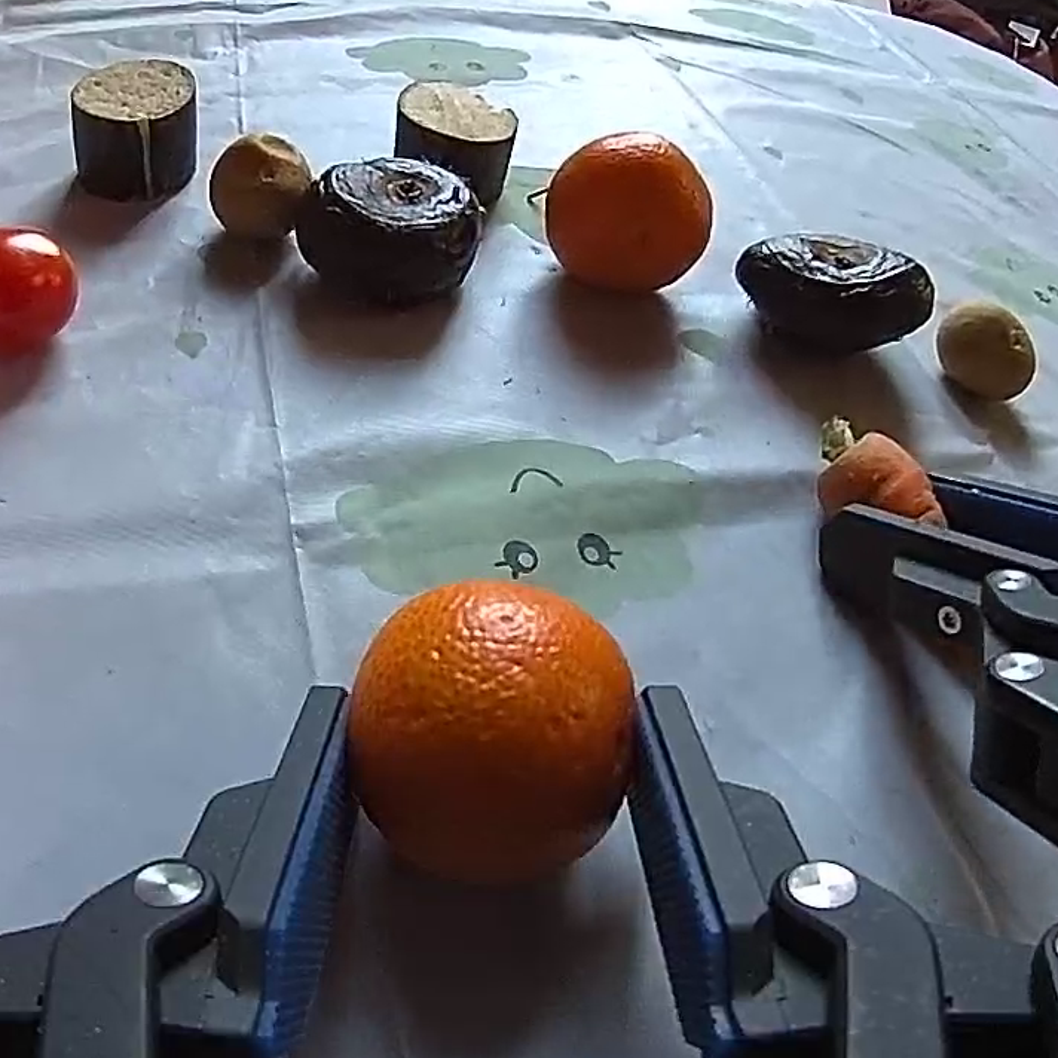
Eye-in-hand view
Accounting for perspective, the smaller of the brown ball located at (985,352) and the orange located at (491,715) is the brown ball.
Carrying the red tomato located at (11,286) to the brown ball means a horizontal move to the right in the frame.
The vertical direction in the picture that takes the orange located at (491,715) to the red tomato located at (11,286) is up.
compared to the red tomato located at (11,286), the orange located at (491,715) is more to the right in this shot.
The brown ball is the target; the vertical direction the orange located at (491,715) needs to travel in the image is up.
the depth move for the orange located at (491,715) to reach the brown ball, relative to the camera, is farther
